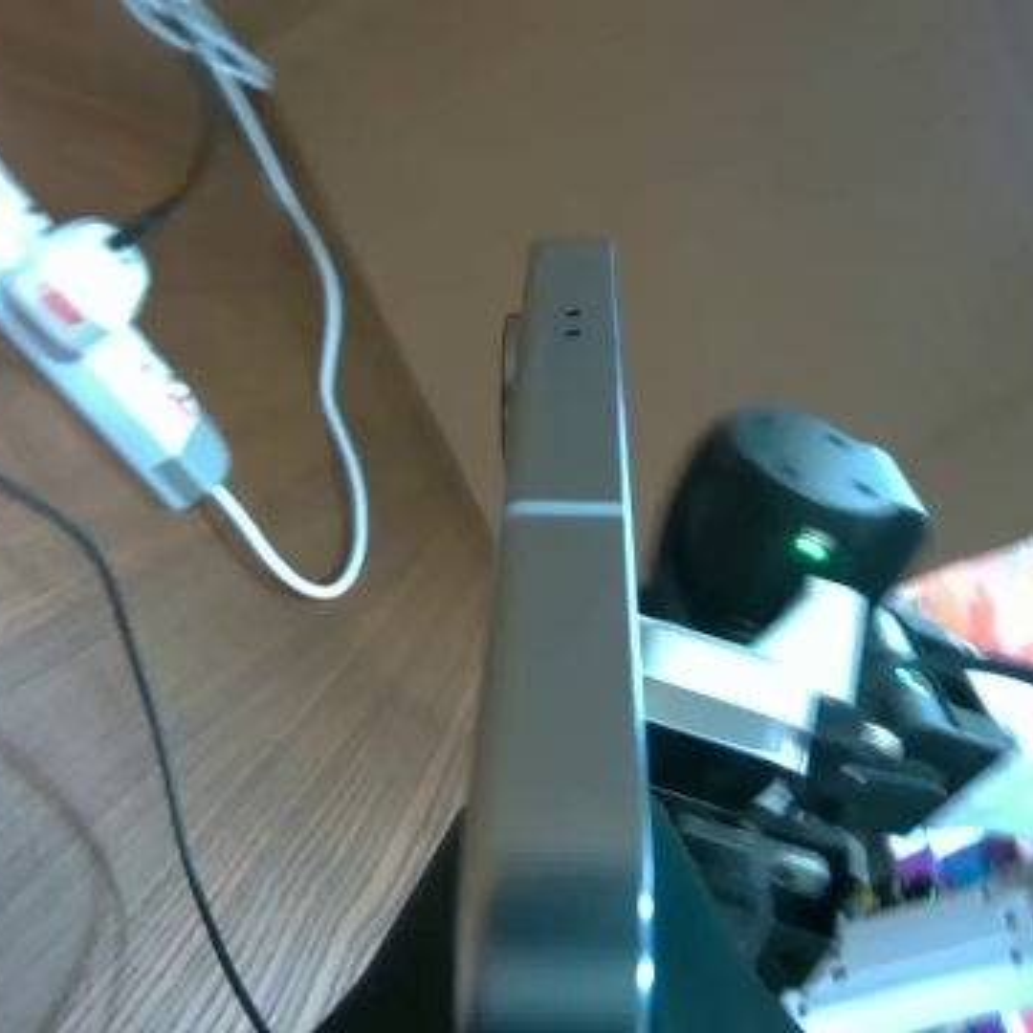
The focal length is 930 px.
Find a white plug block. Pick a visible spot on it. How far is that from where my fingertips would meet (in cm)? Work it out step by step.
Where the fingertips would meet: at (546, 847), depth ≈ 9.5 cm
White plug block: at (21, 259), depth ≈ 42.1 cm
Forward = object depth - fingertip depth = 42.1 - 9.5 = 32.6 cm
Right of the fingertips ≈ -24.3 cm
Down from the fingertips ≈ -15.2 cm
Distance = √(forward² + right² + down²) = √(32.6² + (-24.3)² + (-15.2)²) = 43.4 cm
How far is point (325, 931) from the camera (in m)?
0.485
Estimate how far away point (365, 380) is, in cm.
84.3
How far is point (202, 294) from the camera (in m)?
0.634
